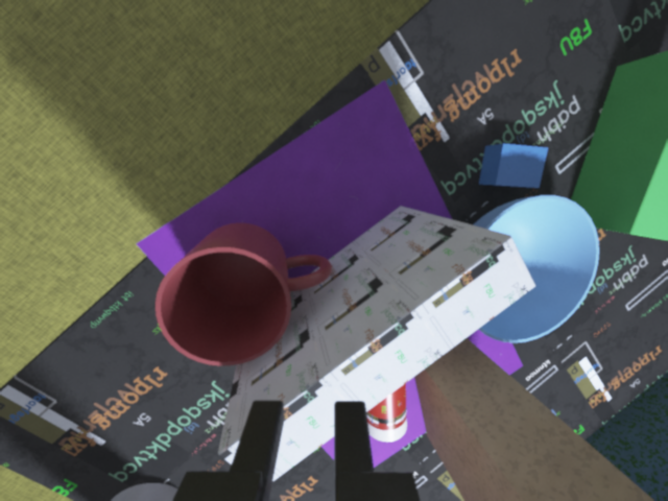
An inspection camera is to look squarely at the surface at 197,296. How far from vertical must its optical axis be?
90°

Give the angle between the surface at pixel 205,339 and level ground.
90°

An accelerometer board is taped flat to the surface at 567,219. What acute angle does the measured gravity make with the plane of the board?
18°

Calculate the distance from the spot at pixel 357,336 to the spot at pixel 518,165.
24.4 cm

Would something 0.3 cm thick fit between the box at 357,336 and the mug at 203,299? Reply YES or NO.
YES

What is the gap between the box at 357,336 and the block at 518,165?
8.4 cm

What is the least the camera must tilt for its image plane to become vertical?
72°

